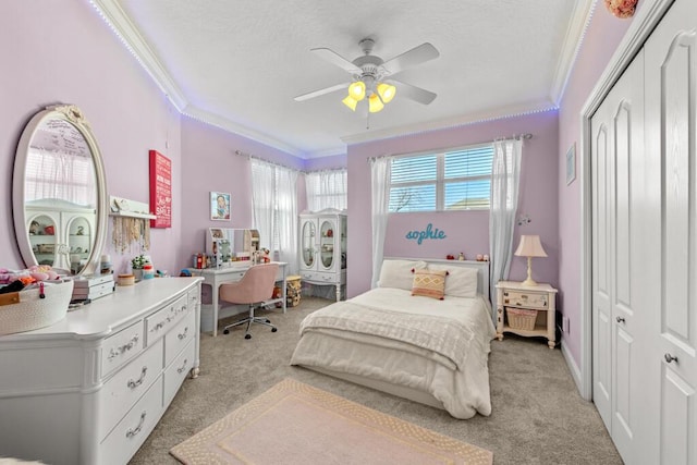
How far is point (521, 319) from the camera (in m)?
3.361
